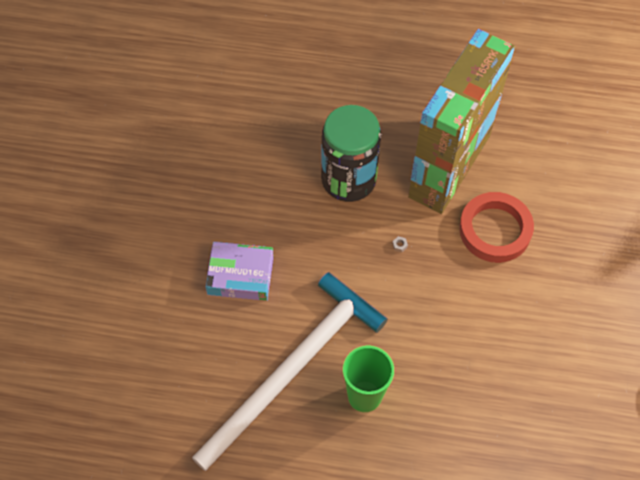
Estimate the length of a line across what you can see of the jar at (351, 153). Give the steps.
Real size: about 8.2 cm
Edges: (321, 152), (378, 154)
Apparent size = sqrt((378 - 321)^2 + (154 - 152)^2) = 57 px
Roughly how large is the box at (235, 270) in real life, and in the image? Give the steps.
Real size: about 8.8 cm
Edges: (209, 268), (270, 274)
Apparent size = sqrt((270 - 209)^2 + (274 - 268)^2) = 61 px
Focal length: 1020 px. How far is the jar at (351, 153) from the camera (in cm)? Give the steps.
Distance = focal length * real size / apparent size = 1020 * 8.2 / 57 = 146.7 cm
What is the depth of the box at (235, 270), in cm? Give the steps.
Distance = focal length * real size / apparent size = 1020 * 8.8 / 61 = 147.1 cm
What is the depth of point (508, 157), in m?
1.585
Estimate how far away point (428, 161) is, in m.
1.437
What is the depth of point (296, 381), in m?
1.415
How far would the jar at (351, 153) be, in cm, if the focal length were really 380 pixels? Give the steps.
Distance = focal length * real size / apparent size = 380 * 8.2 / 57 = 54.7 cm
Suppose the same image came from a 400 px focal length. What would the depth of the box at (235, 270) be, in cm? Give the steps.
Distance = focal length * real size / apparent size = 400 * 8.8 / 61 = 57.7 cm
